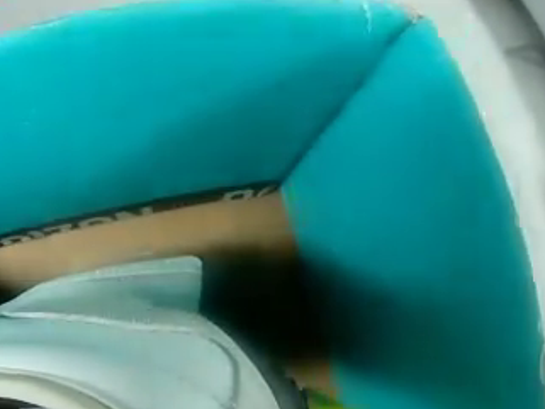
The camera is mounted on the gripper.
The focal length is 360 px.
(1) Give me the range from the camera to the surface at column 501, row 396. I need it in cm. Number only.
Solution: 7.8
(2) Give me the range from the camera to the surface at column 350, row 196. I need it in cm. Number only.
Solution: 14.3
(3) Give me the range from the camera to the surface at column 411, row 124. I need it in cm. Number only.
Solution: 10.1
